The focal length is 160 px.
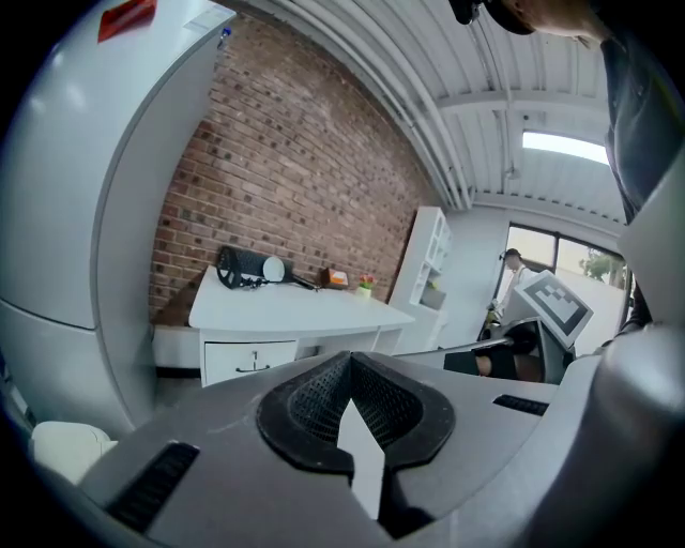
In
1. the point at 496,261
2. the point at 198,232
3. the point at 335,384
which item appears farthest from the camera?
the point at 496,261

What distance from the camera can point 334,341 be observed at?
111.4cm

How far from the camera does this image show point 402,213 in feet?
5.57

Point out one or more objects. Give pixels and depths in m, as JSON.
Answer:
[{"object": "lamp", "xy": [252, 268], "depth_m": 0.829}]

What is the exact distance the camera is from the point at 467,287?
2291mm

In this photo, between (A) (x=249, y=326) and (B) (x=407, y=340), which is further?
(B) (x=407, y=340)

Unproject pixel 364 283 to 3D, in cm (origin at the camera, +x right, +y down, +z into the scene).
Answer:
(13.7, 6.7, 122.5)

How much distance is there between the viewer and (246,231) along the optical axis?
2.609ft

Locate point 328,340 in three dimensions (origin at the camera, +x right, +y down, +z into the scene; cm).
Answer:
(-13.7, 49.6, 114.9)

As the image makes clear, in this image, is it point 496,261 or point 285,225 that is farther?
point 496,261

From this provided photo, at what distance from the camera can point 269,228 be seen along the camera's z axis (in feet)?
2.87

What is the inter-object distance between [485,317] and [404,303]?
1.62m

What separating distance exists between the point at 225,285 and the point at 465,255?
3.10 metres

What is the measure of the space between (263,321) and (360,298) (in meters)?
0.87

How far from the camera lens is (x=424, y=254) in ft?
5.49

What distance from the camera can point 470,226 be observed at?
2.36m

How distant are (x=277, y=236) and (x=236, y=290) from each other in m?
0.47

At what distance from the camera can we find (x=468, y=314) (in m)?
2.22
